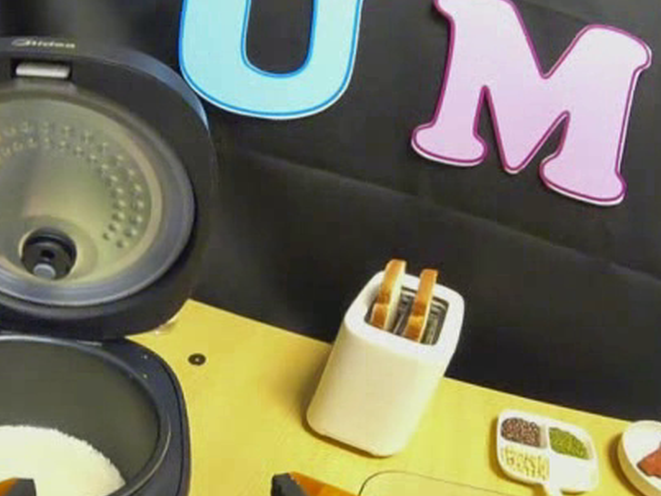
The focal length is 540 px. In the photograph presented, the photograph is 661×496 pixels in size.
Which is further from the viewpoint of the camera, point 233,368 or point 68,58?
point 233,368

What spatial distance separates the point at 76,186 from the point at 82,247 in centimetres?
5.8

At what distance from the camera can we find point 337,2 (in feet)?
2.411

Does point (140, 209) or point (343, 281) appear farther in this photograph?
point (343, 281)

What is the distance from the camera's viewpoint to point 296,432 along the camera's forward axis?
577 mm

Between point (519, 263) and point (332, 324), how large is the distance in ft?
1.094

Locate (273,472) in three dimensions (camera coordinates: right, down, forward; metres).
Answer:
(-0.044, 0.261, 0.497)

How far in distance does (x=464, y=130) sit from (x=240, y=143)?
35.8 centimetres

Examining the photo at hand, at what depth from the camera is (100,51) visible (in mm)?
258

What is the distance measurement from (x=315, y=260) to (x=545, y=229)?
1.258ft

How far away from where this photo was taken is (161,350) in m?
0.669

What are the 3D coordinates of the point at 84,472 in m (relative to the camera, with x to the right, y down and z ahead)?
(-0.186, 0.213, 0.358)

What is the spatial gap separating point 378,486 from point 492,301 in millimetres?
446

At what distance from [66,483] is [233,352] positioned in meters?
0.389

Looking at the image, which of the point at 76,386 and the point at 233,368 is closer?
the point at 76,386

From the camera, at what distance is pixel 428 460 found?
1.898 feet

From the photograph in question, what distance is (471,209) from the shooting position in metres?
0.802

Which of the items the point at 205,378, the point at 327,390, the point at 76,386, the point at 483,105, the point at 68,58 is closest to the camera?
the point at 68,58

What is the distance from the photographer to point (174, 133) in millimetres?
293

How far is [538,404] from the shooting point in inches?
29.61

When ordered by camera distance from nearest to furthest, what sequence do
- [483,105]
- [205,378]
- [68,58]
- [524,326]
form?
[68,58]
[205,378]
[483,105]
[524,326]

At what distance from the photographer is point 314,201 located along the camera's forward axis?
831 millimetres

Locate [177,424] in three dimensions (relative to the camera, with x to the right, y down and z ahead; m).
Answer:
(-0.098, 0.139, 0.332)
